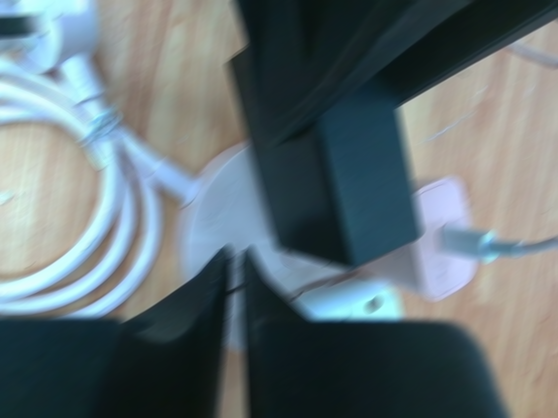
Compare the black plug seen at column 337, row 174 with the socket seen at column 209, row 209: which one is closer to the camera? black plug
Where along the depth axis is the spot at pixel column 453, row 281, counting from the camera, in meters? 0.142
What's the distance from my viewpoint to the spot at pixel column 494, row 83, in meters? 0.241
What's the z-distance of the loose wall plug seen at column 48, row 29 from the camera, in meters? 0.119
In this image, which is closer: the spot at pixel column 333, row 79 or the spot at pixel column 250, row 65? spot at pixel column 333, row 79
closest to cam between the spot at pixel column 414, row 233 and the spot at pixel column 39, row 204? spot at pixel column 414, row 233
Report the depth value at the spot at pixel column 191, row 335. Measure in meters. 0.065
